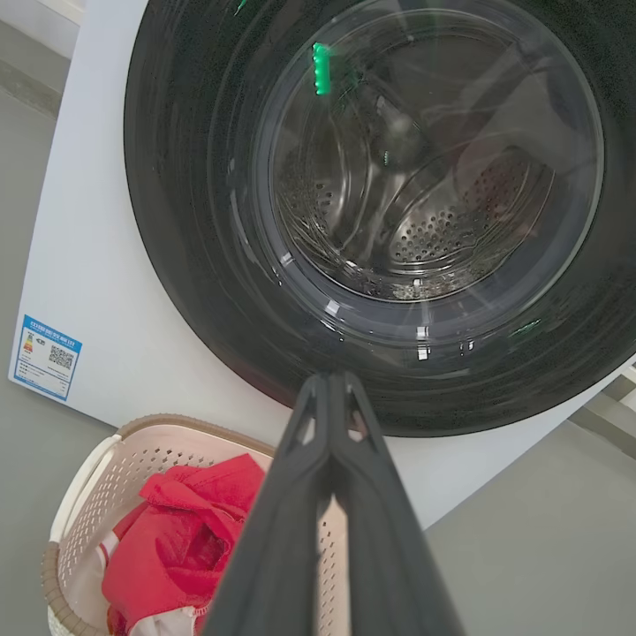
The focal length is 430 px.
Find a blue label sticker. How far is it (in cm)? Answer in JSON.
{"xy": [48, 352], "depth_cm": 45.8}
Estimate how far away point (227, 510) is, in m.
0.41
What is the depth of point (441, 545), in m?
0.66
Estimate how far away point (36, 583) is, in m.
0.37
